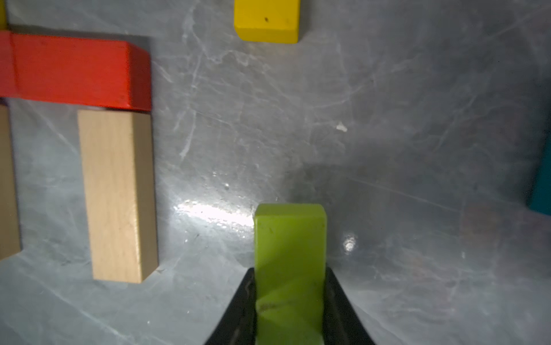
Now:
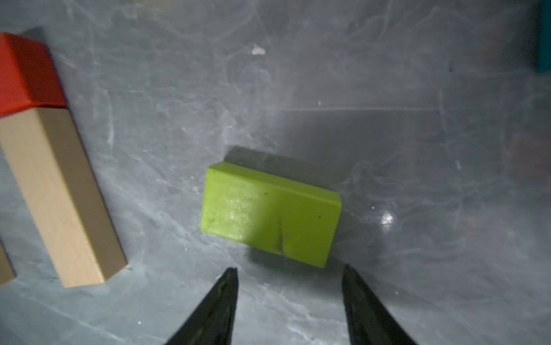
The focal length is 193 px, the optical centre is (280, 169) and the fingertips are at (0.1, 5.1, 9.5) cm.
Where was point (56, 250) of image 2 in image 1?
[100, 242]
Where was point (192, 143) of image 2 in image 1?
[261, 179]
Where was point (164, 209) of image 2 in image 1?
[214, 226]
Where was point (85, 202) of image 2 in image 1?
[144, 205]
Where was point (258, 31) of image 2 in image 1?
[347, 113]
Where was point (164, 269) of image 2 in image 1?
[194, 279]
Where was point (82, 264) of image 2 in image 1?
[124, 262]
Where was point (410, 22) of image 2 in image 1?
[457, 147]
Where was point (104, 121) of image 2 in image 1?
[183, 136]
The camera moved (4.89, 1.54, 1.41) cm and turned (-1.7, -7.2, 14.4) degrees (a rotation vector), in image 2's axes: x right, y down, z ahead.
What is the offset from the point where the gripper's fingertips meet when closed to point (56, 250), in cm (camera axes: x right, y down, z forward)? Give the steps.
Match in image 1: (100, 242)
Lens distortion: small
With the camera's turn undone = (100, 242) rotated by (1.7, 7.2, -14.4) degrees = (162, 264)
Parallax in x = 162 - 56 = 106 px
Pixels from centre = 162 - 280 = -118 px
Depth = (focal length * move right - pixels from centre * move ahead) / parallax = (193 * 4.89 - (-118) * 1.41) / 106 = (943.77 - (-166.38)) / 106 = 1110.15 / 106 = 10.5 cm
Right of the camera ~ -12.2 cm
Down from the camera ~ 4.1 cm
From the fingertips = (right, down, depth) - fingertips = (-12.2, 4.1, 10.5) - (0.1, 5.1, 9.5) = (-12.3, -1.0, 1.0) cm
If I closed now, would that point be between the fingertips? no
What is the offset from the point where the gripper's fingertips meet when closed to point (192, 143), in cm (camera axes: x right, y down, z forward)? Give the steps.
Match in image 1: (261, 179)
Lens distortion: small
With the camera's turn undone = (261, 179) rotated by (1.7, 7.2, -14.4) degrees = (287, 175)
Parallax in x = 287 - 192 = 95 px
Pixels from centre = 287 - 280 = 7 px
Depth = (focal length * move right - pixels from centre * move ahead) / parallax = (193 * 4.89 - 7 * 1.41) / 95 = (943.77 - 9.87) / 95 = 933.9 / 95 = 9.8 cm
Right of the camera = (x - centre x) * depth / focal length = (192 - 280) * 9.8 / 193 = -4.5 cm
Down from the camera = (y - centre y) * depth / focal length = (143 - 169) * 9.8 / 193 = -1.3 cm
From the fingertips = (right, down, depth) - fingertips = (-4.5, -1.3, 9.8) - (0.1, 5.1, 9.5) = (-4.6, -6.4, 0.3) cm
If I closed now, would that point be between the fingertips? no
